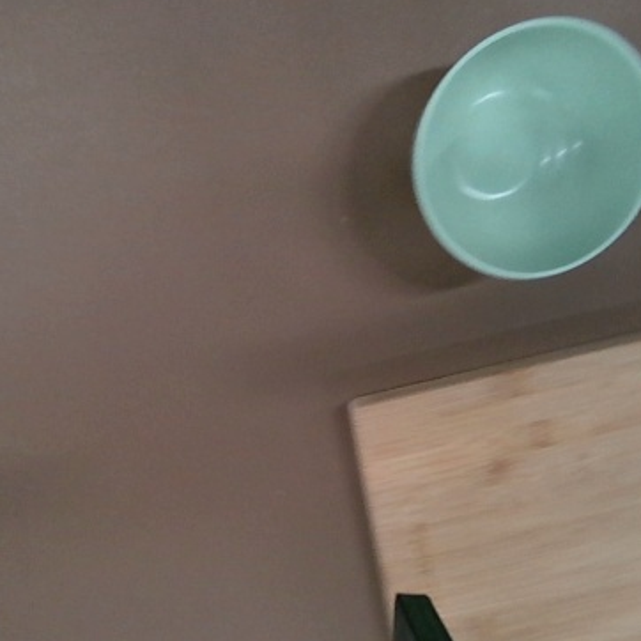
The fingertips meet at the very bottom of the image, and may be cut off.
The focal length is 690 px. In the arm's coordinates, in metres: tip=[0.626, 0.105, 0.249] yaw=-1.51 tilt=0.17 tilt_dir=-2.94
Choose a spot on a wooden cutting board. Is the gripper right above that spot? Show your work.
Wooden cutting board: pixel (572, 540)
Spot straight below the gripper: (212, 344)
Offset right in the picture ≈ 0.230 m
Offset up in the picture ≈ -0.132 m
Picture right, in the arm's axes = (cos(yaw), sin(yaw)) = (cos(-1.51), sin(-1.51)) = (0.061, -0.998)
Picture up, in the arm's axes = (-sin(yaw), cos(yaw)) = (0.998, 0.061)
Move = offset right * picture right + offset up * picture up = 0.230 * (0.061, -0.998) + (-0.132) * (0.998, 0.061) = (-0.118, -0.238) m
New position = tip + move = (0.626, 0.105) + (-0.118, -0.238) = (0.508, -0.133) m
Distance to move = sqrt((-0.118)^2 + (-0.238)^2) = 0.266 m
Lined up (within 0.02 m)? 0.266 >= 0.02, so no
